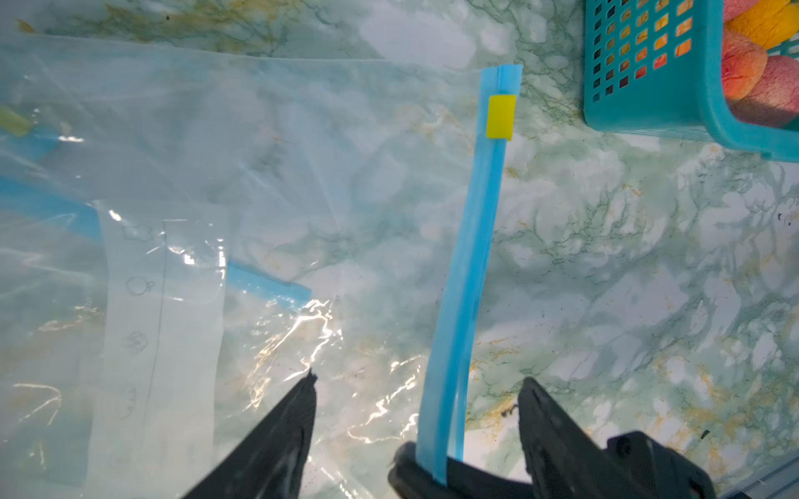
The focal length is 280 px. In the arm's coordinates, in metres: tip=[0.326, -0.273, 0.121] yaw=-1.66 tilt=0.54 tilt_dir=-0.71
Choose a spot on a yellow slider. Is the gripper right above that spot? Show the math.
Yellow slider: pixel (500, 117)
Going straight down, the gripper lands at: (361, 305)
Error right in the picture ≈ 0.036 m
Error up in the picture ≈ 0.092 m
Picture right, in the arm's axes = (cos(yaw), sin(yaw)) = (cos(-1.66), sin(-1.66)) = (-0.089, -0.996)
Picture up, in the arm's axes = (-sin(yaw), cos(yaw)) = (0.996, -0.089)
Move = error right · picture right + error up · picture up = 0.036 · (-0.089, -0.996) + 0.092 · (0.996, -0.089) = (0.088, -0.044) m
New position = tip + move = (0.326, -0.273) + (0.088, -0.044) = (0.414, -0.317) m
Length of the move = √(0.088² + (-0.044)²) = 0.098 m
Lined up (within 0.02 m)? 0.098 ≥ 0.02, so no
